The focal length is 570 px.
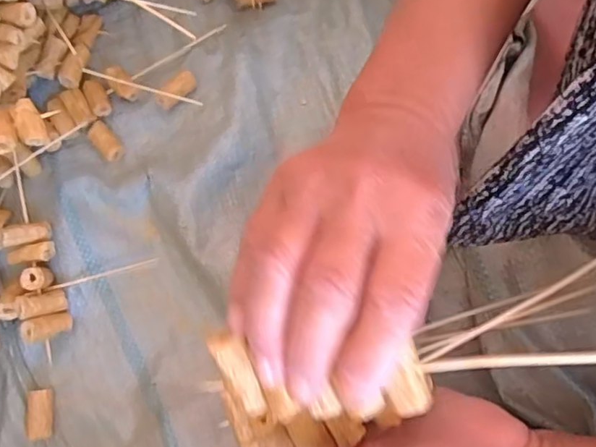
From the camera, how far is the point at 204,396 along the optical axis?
44.7cm

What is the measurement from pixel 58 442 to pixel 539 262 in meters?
0.39

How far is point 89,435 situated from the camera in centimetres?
44.7

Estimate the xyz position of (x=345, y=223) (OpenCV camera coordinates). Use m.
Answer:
(0.018, 0.000, 0.223)

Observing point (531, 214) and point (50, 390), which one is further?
point (50, 390)

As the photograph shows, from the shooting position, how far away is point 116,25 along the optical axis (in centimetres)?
56.8

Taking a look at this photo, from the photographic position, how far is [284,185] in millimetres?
245

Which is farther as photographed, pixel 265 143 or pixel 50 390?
pixel 265 143

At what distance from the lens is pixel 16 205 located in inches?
19.68

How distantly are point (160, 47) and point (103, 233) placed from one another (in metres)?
0.21

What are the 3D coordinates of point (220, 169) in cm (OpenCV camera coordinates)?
(-6.8, -4.7, 49.5)

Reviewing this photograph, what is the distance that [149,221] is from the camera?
1.639ft

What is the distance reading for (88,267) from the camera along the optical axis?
1.593 feet

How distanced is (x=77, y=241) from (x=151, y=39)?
0.23 m

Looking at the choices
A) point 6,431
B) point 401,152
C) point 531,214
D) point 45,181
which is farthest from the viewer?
point 45,181

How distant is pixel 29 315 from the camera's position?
447 mm

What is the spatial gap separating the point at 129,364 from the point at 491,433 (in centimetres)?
29.5

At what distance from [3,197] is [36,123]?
111mm

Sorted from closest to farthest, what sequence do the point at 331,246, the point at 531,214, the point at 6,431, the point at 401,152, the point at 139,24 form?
the point at 331,246, the point at 401,152, the point at 531,214, the point at 6,431, the point at 139,24

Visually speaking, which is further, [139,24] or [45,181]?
[139,24]

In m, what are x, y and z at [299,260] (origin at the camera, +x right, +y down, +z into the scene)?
(0.000, 0.014, 0.218)

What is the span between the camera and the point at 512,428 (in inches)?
11.90

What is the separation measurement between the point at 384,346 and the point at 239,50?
395 mm
